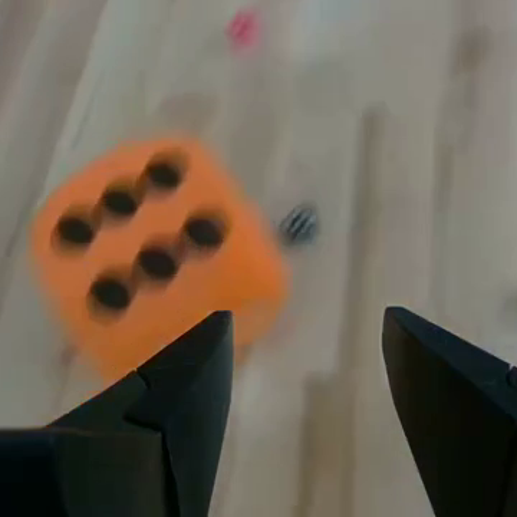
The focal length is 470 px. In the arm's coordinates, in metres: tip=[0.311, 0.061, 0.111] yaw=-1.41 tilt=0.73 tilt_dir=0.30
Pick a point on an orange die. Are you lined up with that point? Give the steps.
Orange die: at (154, 250)
Where the gripper would land, going straight down: (327, 385)
Offset right in the picture ≈ -0.057 m
Offset up in the picture ≈ 0.038 m
Picture right, in the arm's axes = (cos(yaw), sin(yaw)) = (cos(-1.41), sin(-1.41)) = (0.160, -0.987)
Picture up, in the arm's axes = (-sin(yaw), cos(yaw)) = (0.987, 0.160)
Move = offset right × picture right + offset up × picture up = -0.057 × (0.160, -0.987) + 0.038 × (0.987, 0.160) = (0.028, 0.062) m
New position = tip + move = (0.311, 0.061) + (0.028, 0.062) = (0.339, 0.123) m
Distance to move = √(0.028² + 0.062²) = 0.068 m
Lined up (within 0.02 m)? 0.068 ≥ 0.02, so no
